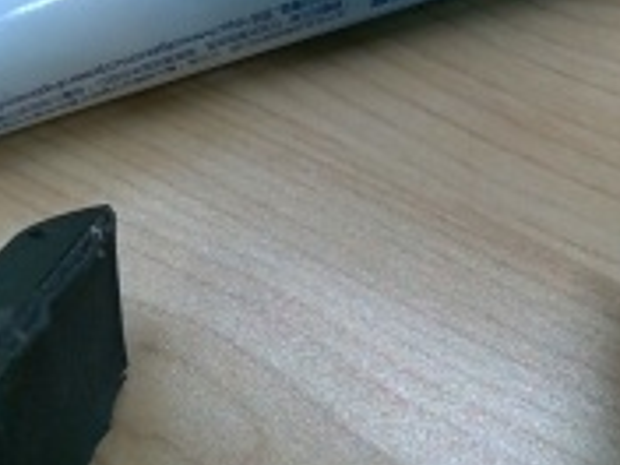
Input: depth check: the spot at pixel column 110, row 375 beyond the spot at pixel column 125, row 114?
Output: No.
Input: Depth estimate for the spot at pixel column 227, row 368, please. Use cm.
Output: 10.8 cm.
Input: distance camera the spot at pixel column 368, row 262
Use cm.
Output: 11.4 cm.
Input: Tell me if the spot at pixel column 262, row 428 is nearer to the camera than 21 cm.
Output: Yes.
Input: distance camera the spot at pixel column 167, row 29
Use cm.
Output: 11.1 cm.
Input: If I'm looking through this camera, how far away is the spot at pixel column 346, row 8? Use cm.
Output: 11.9 cm.
